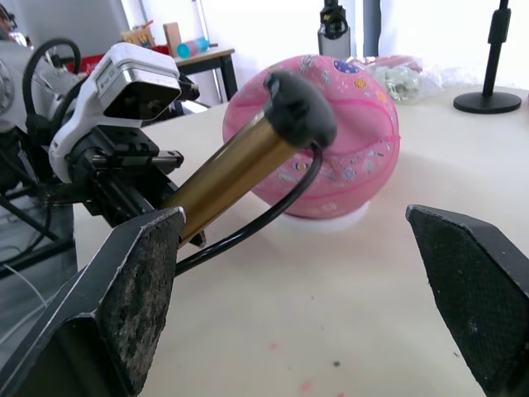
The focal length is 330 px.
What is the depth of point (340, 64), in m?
0.293
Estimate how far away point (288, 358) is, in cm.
22.2
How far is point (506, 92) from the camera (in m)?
0.589
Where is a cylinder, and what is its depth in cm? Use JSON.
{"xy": [258, 149], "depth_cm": 17.8}
